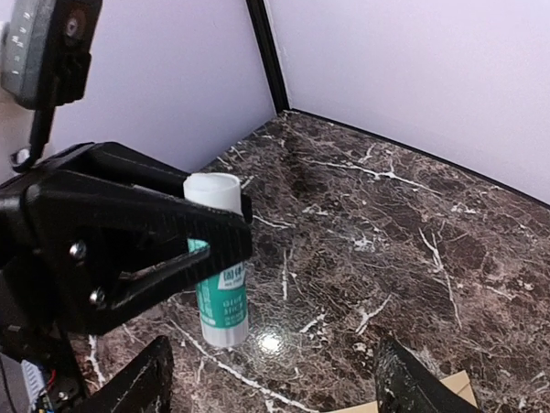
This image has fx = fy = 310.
**Question:** Move the end effector until it points at the envelope located at column 458, row 383 — how far in each direction, sideways and vertical? Reply in plain English.
**Answer:** Pointing the fingers straight at the envelope located at column 458, row 383 calls for a shift of 21.1 cm to the right and 22.1 cm down.

**Question:** Is the glue stick located at column 221, row 293 left or right of the gripper, and by how much? Reply in plain English.
**Answer:** Lining my fingers up with the glue stick located at column 221, row 293 takes a sideways move of 2.2 cm to the left.

**Question:** What's the approach-axis offset to the glue stick located at column 221, row 293 from the fingertips? Reply in plain English.
**Answer:** The gripper's remaining advance to be level with the glue stick located at column 221, row 293 is 3.3 cm.

**Question:** please estimate depth for the envelope located at column 458, row 383
Reply in plain English.
**Answer:** The distance between the lens and the envelope located at column 458, row 383 is 26.7 cm.

